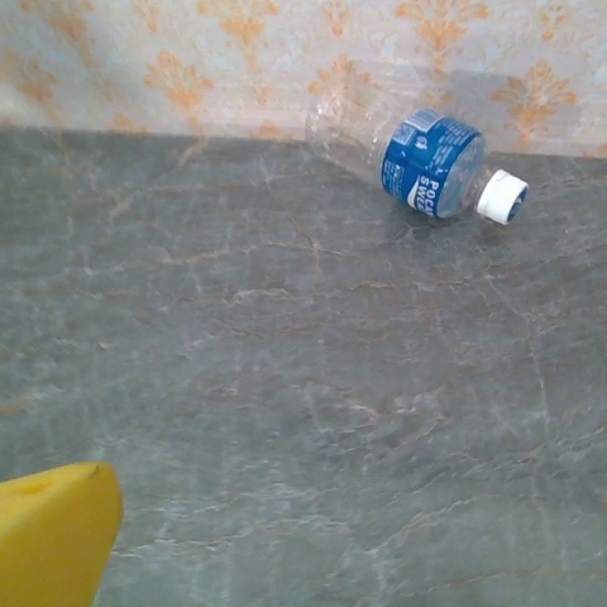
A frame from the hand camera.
the blue-labelled bottle at (411, 152) lateral position vs fingertips (centimeters; positive means right): 3.1
wrist-cam vertical offset from the gripper's centerline to the blue-labelled bottle at (411, 152) (centimeters; positive means down): -1.9
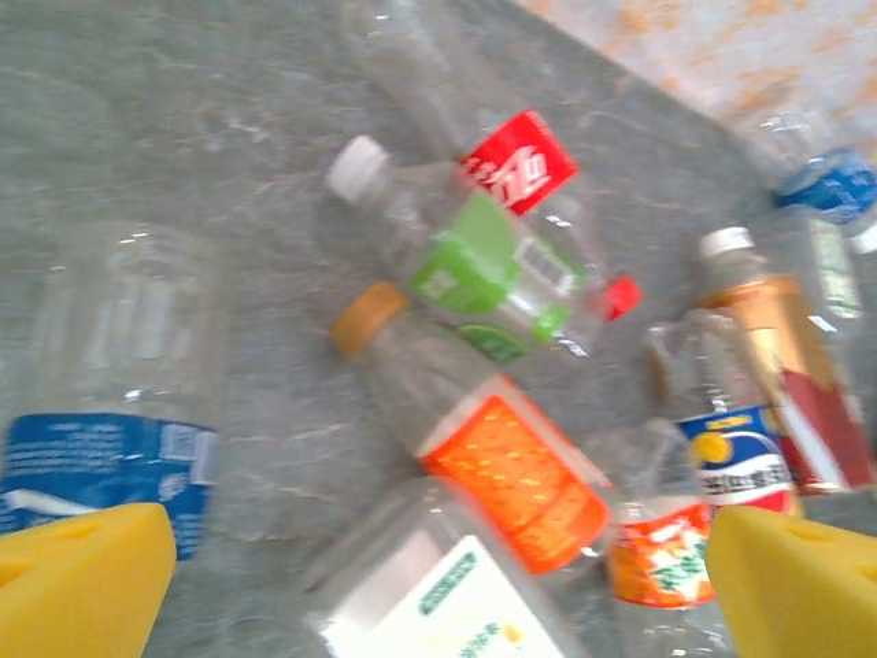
the blue-labelled bottle at (110, 466) lateral position vs fingertips (centimeters; count right as positive): -10.4
wrist-cam vertical offset from the gripper's centerline to the white-labelled bottle at (452, 603) (centimeters; use signs: + is down): 11.5
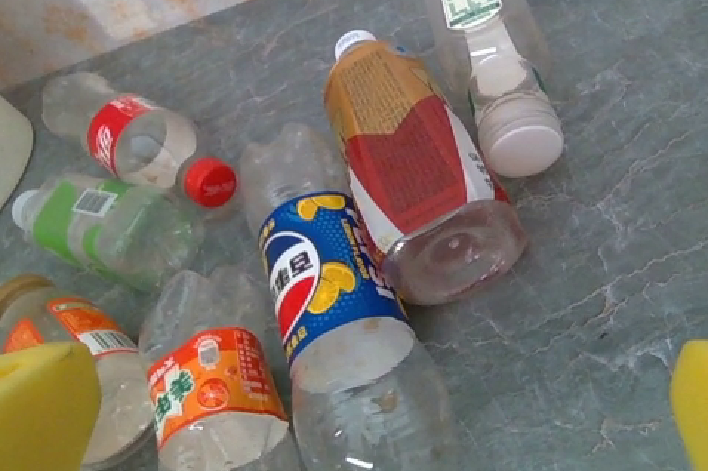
the blue-label bottle at (325, 289) lateral position vs fingertips (centimeters; positive means right): -2.5
